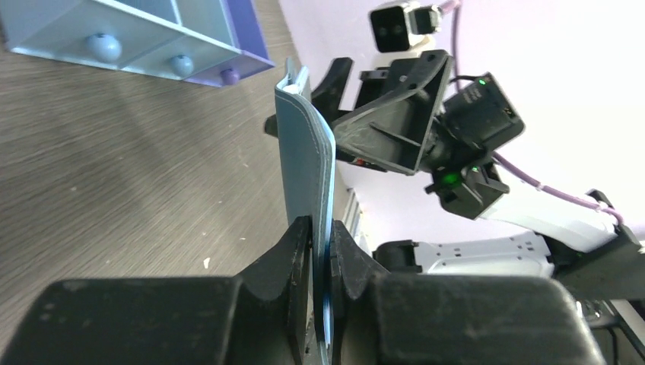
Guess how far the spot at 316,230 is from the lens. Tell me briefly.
Maybe 12.1 centimetres.
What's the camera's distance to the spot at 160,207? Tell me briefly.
The spot at 160,207 sits about 27.4 centimetres away.
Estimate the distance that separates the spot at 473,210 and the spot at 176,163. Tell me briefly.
32.5 centimetres
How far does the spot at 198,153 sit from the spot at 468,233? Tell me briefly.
The distance is about 73.8 centimetres.
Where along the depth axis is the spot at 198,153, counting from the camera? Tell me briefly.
It's 33.5 centimetres away.
